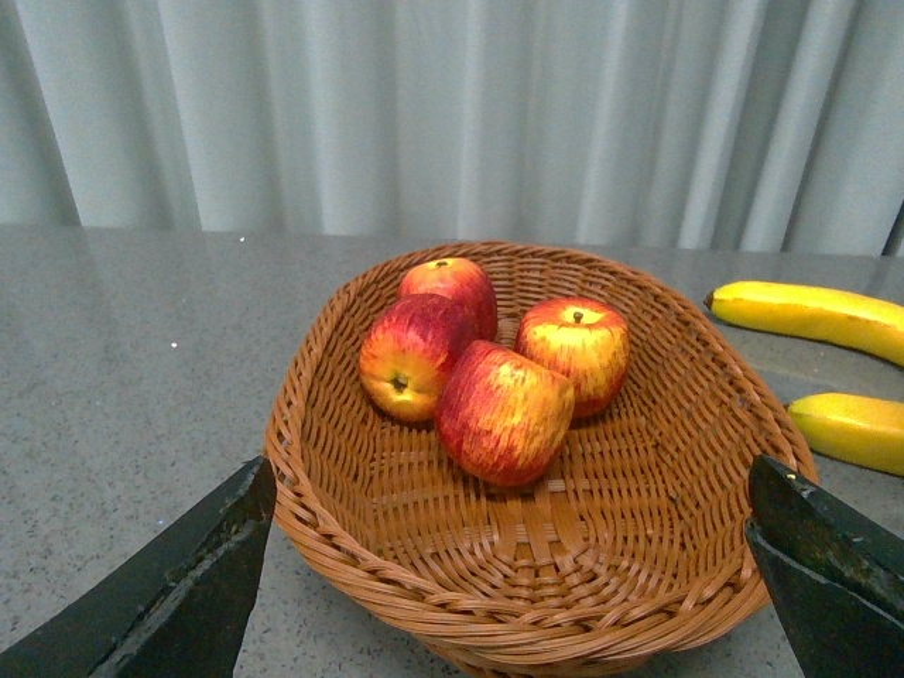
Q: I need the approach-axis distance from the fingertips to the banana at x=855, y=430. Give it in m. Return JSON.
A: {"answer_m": 0.176}
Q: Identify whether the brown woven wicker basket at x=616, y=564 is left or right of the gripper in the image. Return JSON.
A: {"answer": "right"}
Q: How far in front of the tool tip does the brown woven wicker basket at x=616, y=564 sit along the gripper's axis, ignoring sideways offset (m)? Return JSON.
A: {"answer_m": 0.090}
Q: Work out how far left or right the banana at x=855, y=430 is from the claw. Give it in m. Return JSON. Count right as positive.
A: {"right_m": 0.223}
